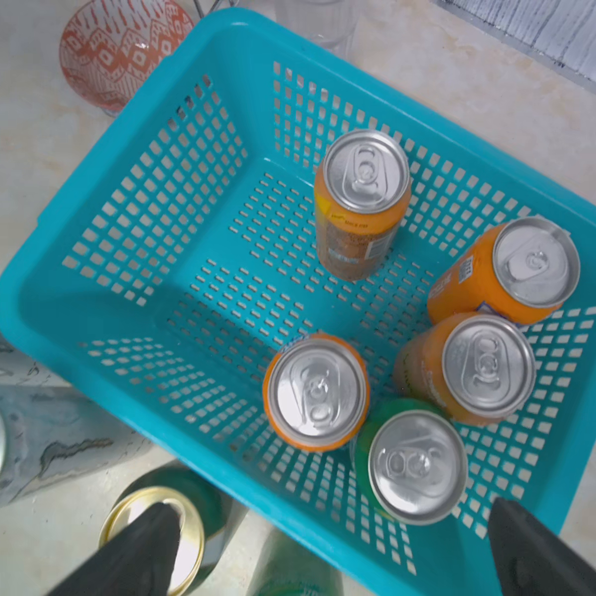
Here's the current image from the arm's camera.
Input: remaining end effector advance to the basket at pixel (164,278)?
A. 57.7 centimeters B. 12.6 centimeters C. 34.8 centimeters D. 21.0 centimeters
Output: D.
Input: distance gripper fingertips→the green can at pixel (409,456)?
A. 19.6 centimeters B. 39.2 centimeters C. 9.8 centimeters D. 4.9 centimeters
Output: C.
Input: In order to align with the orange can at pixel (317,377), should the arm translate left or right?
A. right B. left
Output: B.
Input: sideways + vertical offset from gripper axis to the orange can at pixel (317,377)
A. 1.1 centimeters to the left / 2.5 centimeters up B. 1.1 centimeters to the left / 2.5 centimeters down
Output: B.
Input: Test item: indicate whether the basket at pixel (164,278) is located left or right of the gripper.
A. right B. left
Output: B.
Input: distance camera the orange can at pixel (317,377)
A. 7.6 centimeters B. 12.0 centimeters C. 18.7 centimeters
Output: C.
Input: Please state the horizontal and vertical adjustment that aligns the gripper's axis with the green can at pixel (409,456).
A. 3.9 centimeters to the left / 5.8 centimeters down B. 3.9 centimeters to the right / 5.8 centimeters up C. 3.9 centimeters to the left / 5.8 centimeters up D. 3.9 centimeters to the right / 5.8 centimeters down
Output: D.
